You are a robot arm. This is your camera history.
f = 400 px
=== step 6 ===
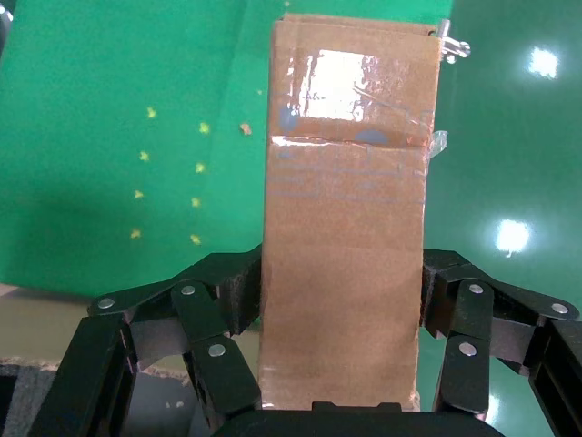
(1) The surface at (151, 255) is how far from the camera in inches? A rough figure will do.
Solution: 21 inches
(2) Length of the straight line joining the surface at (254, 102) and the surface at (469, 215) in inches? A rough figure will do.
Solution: 15 inches
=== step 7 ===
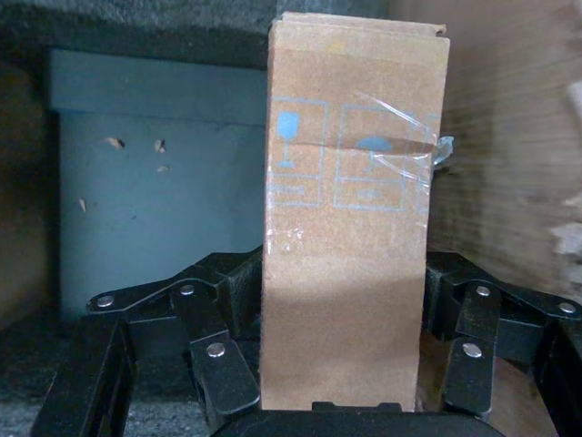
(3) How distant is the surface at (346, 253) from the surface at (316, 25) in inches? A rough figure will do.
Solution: 3 inches
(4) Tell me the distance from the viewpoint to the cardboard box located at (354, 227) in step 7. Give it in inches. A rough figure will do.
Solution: 5 inches
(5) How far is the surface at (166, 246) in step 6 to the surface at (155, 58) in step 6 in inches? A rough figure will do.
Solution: 10 inches
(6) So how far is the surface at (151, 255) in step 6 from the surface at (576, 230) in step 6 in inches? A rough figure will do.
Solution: 28 inches
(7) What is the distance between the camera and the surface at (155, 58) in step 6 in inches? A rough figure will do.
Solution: 21 inches
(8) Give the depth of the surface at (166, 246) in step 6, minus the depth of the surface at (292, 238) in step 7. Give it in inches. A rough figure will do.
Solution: 16 inches
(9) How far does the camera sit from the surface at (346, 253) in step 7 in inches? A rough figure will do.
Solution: 5 inches
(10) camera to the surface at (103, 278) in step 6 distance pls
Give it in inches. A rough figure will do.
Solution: 21 inches
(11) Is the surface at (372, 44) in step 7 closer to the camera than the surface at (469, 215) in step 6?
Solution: yep
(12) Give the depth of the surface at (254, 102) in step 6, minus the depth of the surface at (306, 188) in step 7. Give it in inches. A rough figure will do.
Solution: 17 inches
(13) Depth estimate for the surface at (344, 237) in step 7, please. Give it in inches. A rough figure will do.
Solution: 5 inches
